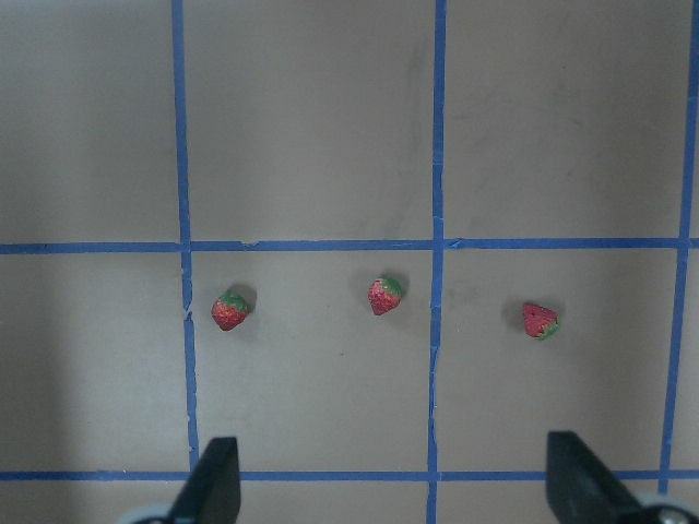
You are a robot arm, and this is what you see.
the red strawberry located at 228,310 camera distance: 0.468 m
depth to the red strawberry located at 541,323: 0.465 m
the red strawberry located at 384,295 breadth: 0.032 m
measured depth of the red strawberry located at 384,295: 0.467 m
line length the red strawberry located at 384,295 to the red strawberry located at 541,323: 0.146 m
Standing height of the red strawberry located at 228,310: 0.029 m
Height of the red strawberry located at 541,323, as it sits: 0.032 m
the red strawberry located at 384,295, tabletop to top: 0.028 m
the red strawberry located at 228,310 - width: 0.032 m
